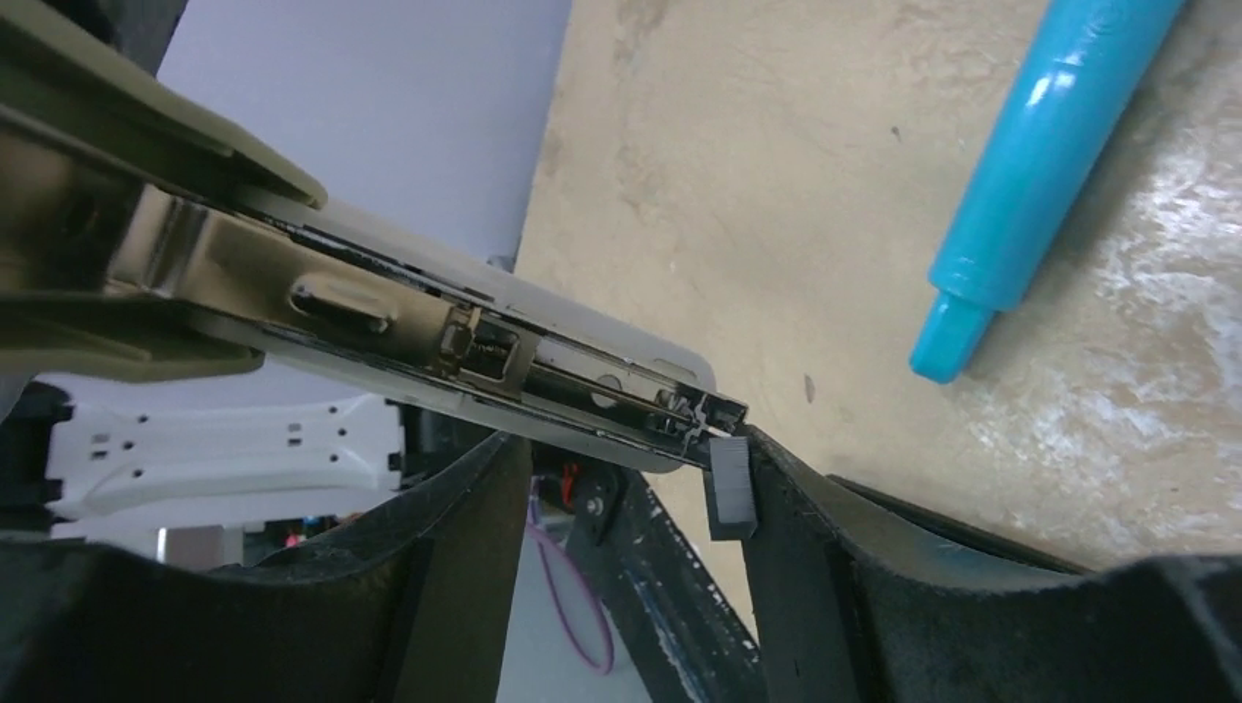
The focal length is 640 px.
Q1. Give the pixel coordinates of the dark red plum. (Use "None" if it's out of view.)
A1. None

Q2. what is distance of the small grey block to the camera
Report lengths in inches. (Use "None" if it's out of view.)
A2. 5

